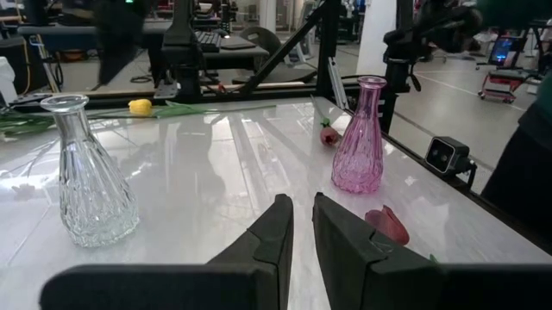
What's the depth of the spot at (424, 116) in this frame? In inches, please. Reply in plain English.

The range from the camera to the spot at (424, 116) is 133.7 in.

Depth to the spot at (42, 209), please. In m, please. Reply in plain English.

The spot at (42, 209) appears at a camera distance of 0.337 m.

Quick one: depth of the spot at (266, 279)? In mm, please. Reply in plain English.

Looking through the camera, the spot at (266, 279) is about 42 mm away.

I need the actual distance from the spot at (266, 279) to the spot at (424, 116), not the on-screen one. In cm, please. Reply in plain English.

In the real scene, the spot at (266, 279) and the spot at (424, 116) are separated by 383.9 cm, point to point.

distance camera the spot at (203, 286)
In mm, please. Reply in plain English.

In camera coordinates, the spot at (203, 286) has a depth of 35 mm.

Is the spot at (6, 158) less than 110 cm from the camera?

Yes

